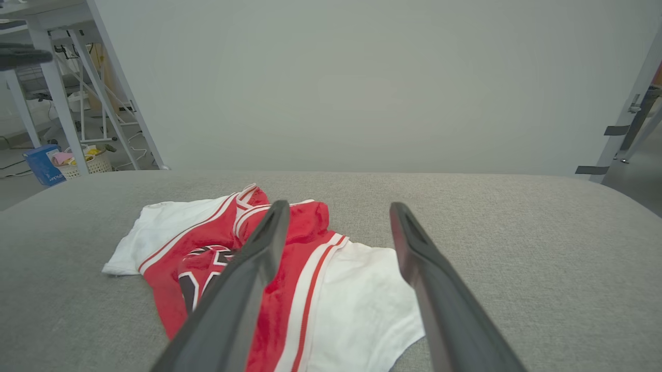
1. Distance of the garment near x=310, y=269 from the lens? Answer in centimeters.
about 19.6 cm
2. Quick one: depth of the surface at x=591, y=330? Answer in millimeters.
about 182 mm
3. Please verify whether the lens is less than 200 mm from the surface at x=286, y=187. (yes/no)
no
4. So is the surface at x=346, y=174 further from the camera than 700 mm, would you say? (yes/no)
no
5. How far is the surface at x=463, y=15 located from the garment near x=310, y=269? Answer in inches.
about 20.3 in
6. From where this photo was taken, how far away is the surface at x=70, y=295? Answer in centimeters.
about 24.3 cm
